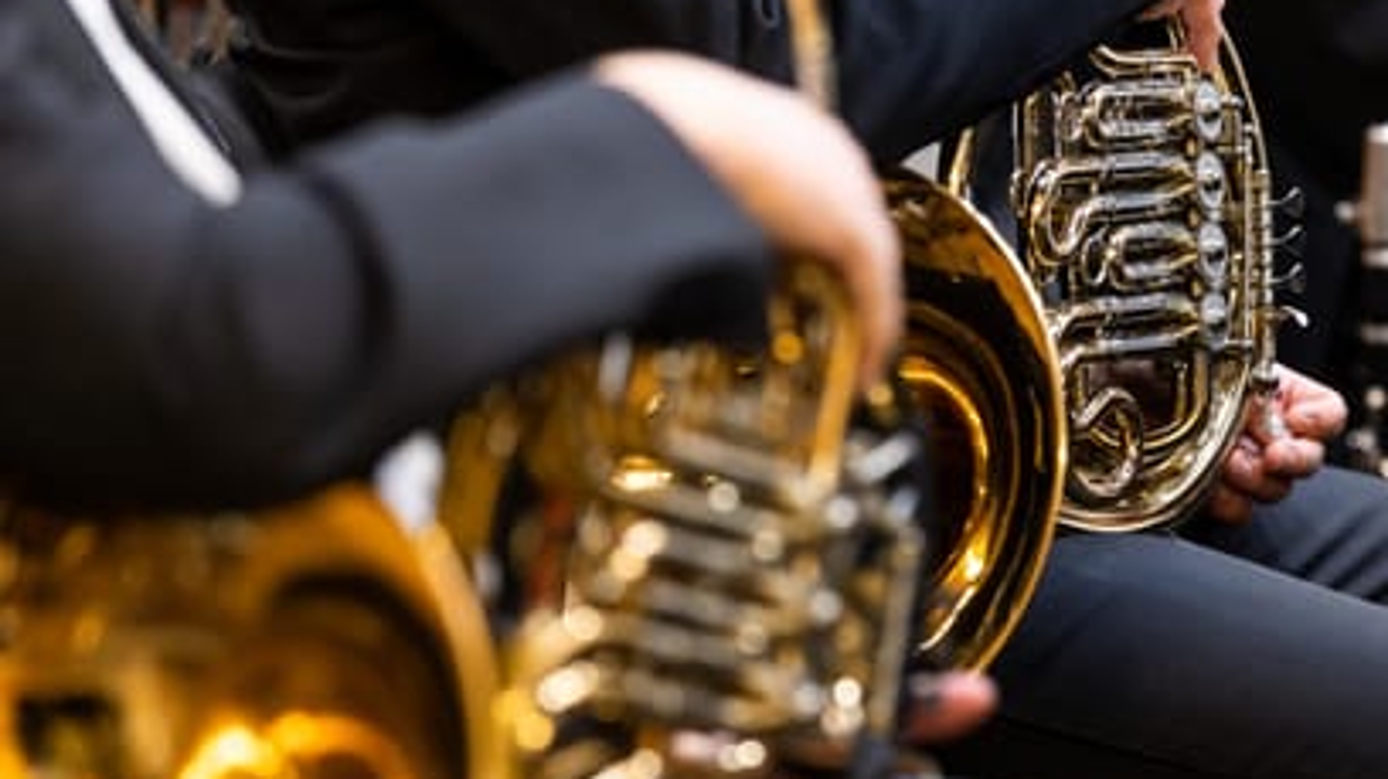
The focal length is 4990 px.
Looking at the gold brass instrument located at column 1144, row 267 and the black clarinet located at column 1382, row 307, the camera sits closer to the gold brass instrument.
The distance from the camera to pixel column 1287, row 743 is 10.4 ft.
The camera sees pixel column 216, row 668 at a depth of 8.0 ft.
